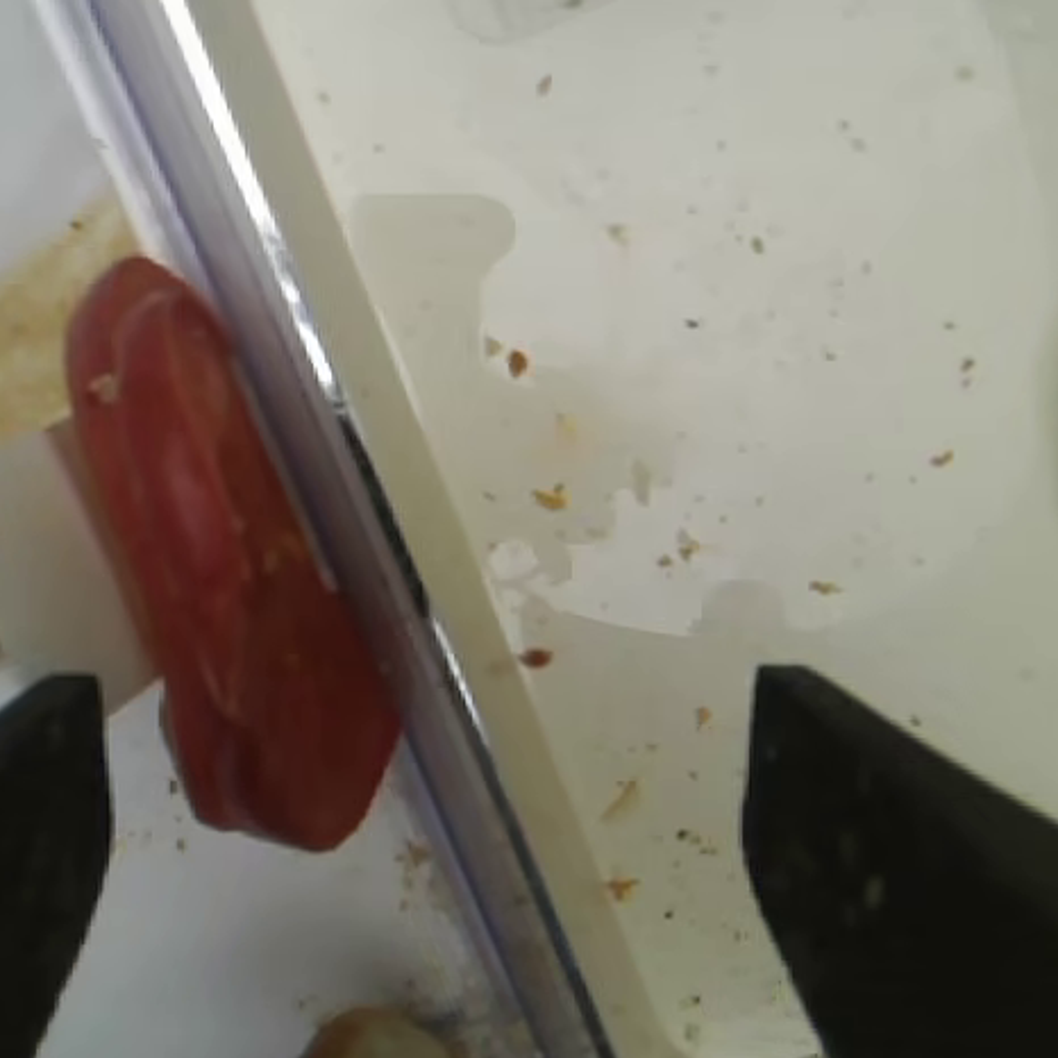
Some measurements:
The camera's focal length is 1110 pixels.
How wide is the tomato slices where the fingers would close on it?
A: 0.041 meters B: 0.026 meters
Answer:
B
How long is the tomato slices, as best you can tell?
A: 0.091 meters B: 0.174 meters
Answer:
A
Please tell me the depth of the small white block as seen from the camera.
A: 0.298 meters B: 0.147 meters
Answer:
B
